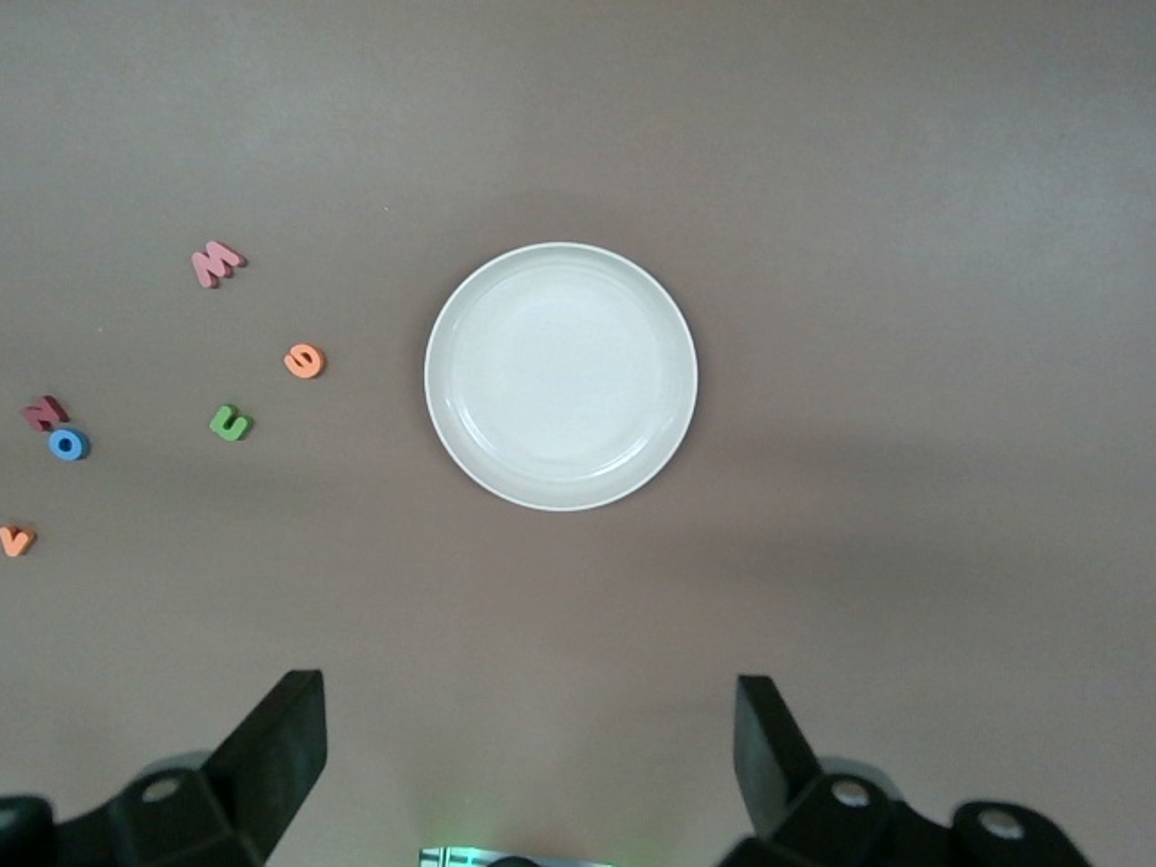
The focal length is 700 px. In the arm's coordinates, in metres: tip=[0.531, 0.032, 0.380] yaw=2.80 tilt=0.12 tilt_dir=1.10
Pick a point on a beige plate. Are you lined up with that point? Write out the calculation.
Beige plate: pixel (562, 378)
Spot straight below the gripper: (571, 399)
Error right in the image ~ -0.006 m
Error up in the image ~ 0.016 m
Image right, in the arm's axes = (cos(yaw), sin(yaw)) = (cos(2.80), sin(2.80)) = (-0.942, 0.335)
Image up, in the arm's axes = (-sin(yaw), cos(yaw)) = (-0.335, -0.942)
Move = error right * image right + error up * image up = -0.006 * (-0.942, 0.335) + 0.016 * (-0.335, -0.942) = (0.000, -0.017) m
Target = tip + move = (0.531, 0.032) + (0.000, -0.017) = (0.531, 0.015) m
Distance to move = sqrt(0.000**2 + (-0.017)**2) = 0.017 m
Lined up (within 0.02 m)? 0.017 < 0.02, so yes
